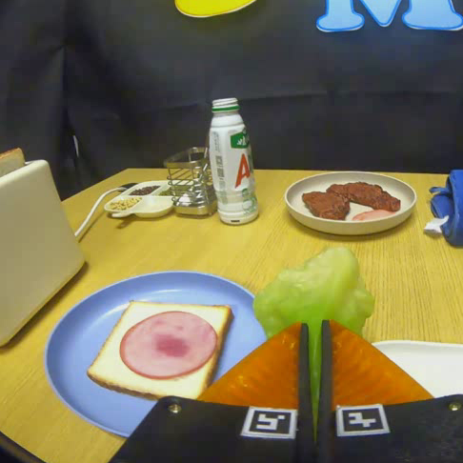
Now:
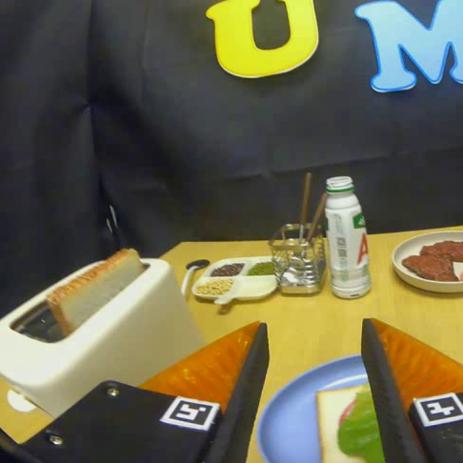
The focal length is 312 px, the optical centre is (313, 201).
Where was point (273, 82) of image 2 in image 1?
[223, 21]
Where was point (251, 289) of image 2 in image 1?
[151, 207]
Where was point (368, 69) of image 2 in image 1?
[316, 10]
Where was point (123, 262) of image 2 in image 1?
[7, 158]
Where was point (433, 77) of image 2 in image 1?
[383, 20]
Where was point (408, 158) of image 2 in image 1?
[345, 99]
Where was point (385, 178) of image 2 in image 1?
[320, 117]
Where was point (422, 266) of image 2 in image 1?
[315, 201]
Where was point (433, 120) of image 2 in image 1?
[379, 63]
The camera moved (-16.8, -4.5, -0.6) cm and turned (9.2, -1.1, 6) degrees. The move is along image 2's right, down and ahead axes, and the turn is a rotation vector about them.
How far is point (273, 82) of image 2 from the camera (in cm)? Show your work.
In image 1: (223, 21)
Lens distortion: too large to triangulate
Estimated depth ≈ 73.5 cm
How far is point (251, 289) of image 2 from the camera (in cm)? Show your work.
In image 1: (151, 207)
Lens distortion: too large to triangulate
Estimated depth ≈ 50.1 cm
